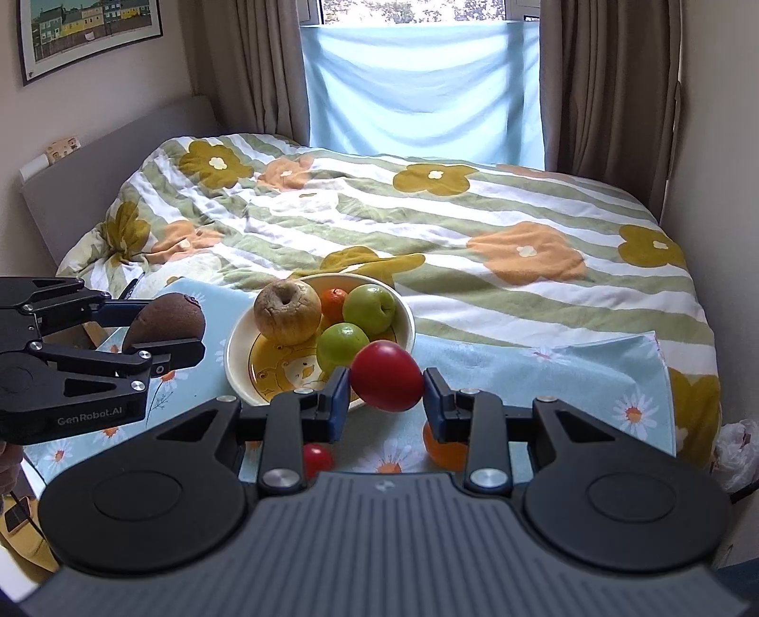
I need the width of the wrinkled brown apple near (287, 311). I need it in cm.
6.9 cm, roughly.
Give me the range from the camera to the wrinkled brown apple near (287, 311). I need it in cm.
Approximately 34.3 cm.
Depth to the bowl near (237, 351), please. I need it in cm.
It's about 35.4 cm away.
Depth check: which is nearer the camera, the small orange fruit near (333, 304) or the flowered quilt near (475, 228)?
It looks like the small orange fruit is nearer.
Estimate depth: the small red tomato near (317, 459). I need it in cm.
25.7 cm.
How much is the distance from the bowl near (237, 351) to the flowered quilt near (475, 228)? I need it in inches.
approx 27.8 in
